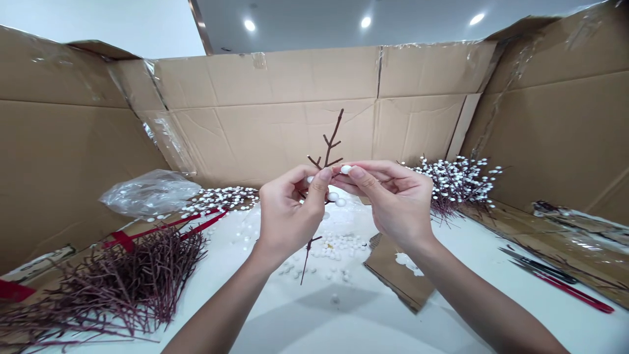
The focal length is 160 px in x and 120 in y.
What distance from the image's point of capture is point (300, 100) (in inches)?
20.96

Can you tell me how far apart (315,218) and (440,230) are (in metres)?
0.45

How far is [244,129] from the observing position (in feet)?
1.89

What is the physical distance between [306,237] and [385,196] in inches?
3.20

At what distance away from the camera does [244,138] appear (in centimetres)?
59.5

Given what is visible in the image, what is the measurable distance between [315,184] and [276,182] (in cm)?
3.4

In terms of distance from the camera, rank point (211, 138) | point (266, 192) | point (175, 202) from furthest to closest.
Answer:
1. point (211, 138)
2. point (175, 202)
3. point (266, 192)

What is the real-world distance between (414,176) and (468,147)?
68.7 cm

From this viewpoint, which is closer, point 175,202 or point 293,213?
point 293,213

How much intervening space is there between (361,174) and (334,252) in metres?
0.31

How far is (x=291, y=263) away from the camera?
0.34 m

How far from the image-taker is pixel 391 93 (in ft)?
1.77

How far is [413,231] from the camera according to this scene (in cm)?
13.5

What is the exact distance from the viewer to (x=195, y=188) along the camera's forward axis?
559 mm

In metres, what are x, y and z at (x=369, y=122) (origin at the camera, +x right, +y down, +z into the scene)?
(0.180, -0.257, 0.578)

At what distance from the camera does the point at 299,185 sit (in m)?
0.17

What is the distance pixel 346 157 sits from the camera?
64.8 cm

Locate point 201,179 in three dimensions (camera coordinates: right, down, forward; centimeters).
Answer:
(-51.6, 2.6, 69.2)

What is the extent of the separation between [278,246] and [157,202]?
1.911ft

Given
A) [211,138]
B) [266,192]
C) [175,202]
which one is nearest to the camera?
[266,192]

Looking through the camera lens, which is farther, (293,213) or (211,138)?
(211,138)

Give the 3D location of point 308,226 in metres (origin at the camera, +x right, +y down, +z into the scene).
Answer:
(-0.010, 0.056, 0.129)
